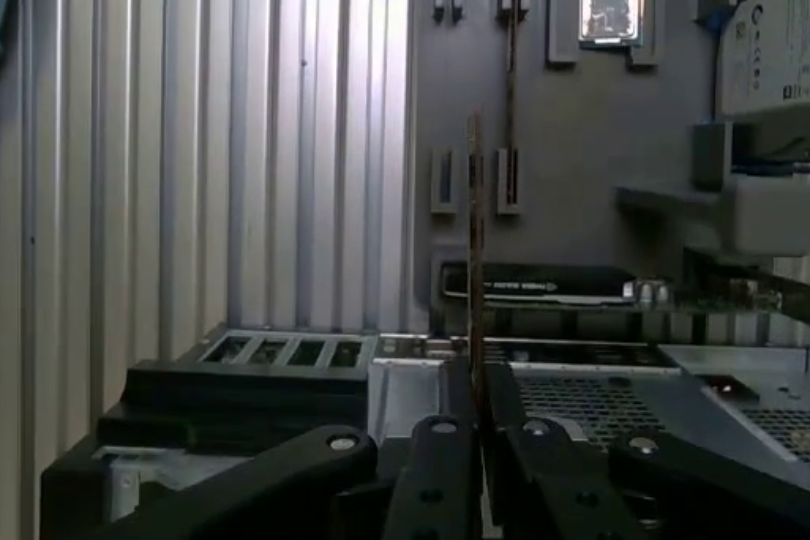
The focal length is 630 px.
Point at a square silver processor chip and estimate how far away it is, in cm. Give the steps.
Location: (611, 7)
Edge pixels: (580, 13), (641, 13)
Apparent span = 641 - 580 = 61 px
Physical span ≈ 3.3 cm
Depth = focal length * physical span / apparent span = 630 * 3.3 / 61 = 34.1 cm
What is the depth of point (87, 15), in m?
0.352
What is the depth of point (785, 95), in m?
0.289
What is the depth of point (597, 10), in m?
0.347
